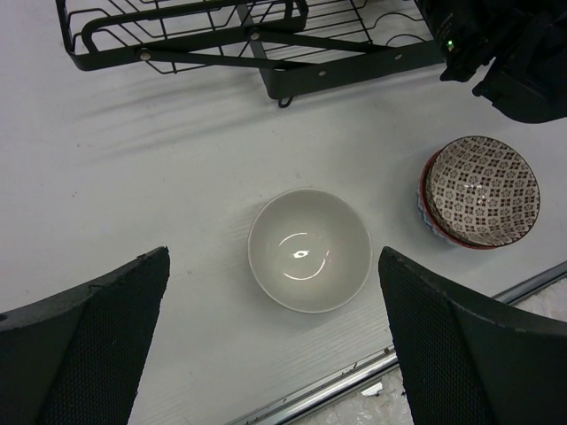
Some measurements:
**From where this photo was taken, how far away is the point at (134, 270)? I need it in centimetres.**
11.6 centimetres

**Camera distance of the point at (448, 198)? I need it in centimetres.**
36.6 centimetres

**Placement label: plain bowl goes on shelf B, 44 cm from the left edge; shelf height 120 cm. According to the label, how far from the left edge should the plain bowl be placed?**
The label says it should be placed 44 cm from the left edge.

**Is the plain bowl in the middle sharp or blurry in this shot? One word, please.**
Sharp

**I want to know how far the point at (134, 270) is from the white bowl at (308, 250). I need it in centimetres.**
27.7 centimetres

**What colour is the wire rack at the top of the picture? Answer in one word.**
Black

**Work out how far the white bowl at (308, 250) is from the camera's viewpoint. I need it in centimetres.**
38.2 centimetres

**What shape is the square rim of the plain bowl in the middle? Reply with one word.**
Round

